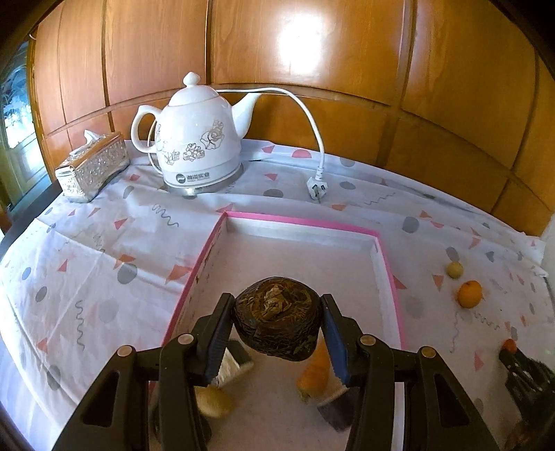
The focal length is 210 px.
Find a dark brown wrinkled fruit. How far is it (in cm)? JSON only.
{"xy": [278, 317], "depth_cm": 9.4}
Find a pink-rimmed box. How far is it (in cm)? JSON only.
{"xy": [305, 222], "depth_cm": 24.1}
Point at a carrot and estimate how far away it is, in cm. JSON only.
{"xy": [314, 378], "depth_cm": 12.9}
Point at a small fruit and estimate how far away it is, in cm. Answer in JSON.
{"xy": [454, 270], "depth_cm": 22.5}
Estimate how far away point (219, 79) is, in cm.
33.6
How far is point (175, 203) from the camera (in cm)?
28.9
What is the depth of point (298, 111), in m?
0.36
